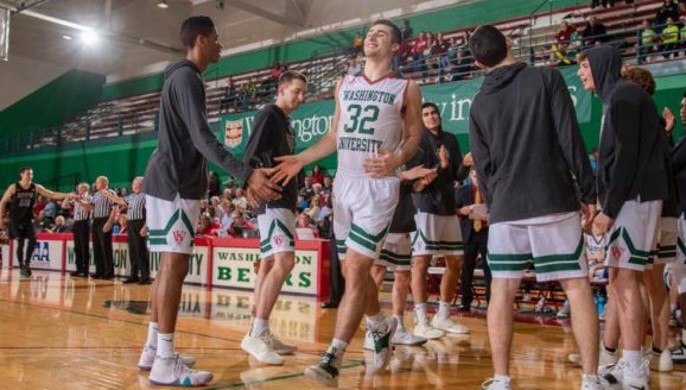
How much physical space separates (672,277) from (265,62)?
2073 cm

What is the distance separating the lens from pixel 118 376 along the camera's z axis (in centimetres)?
349

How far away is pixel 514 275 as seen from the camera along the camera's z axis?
3133 mm

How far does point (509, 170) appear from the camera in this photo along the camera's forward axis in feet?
10.4

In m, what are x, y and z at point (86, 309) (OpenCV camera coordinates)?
(-2.74, 1.22, 6.81)

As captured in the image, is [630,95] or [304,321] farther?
[304,321]

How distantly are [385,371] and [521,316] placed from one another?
4.33 meters

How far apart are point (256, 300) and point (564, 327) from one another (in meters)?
3.70

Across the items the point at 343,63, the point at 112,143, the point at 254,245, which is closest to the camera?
the point at 254,245

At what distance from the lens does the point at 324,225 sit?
12267mm

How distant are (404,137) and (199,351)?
2.08 metres

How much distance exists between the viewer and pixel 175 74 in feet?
11.8

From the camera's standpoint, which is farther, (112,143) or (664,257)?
(112,143)

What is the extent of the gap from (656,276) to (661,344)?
0.53m

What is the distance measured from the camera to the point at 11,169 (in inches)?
1121

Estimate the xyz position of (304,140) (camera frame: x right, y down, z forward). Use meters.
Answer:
(-1.02, -1.42, 17.01)

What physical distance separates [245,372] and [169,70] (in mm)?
1801

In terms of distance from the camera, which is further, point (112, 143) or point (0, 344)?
point (112, 143)

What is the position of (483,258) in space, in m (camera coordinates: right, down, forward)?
(1.82, 0.82, 8.39)

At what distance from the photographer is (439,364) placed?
4277mm

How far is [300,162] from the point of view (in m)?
3.59

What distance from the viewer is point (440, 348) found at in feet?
16.3

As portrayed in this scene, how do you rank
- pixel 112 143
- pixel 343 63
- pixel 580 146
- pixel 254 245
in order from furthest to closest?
pixel 112 143, pixel 343 63, pixel 254 245, pixel 580 146
